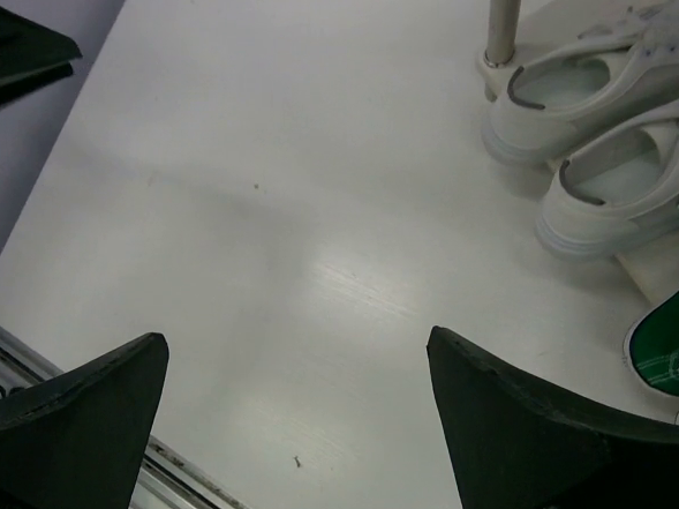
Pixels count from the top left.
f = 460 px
Is the gripper currently to the right of the white sneaker at 611,201, so that it must move left? -> No.
Give me the depth of the green sneaker at 651,341. (in centimetres) -> Maybe 32.9 cm.
You're trying to reach the green sneaker at 651,341. Move left or right? -> Right for the green sneaker at 651,341.
What's the approach-axis offset to the white sneaker at 611,201 from the fingertips in centimetres? -> 16.9 cm more.
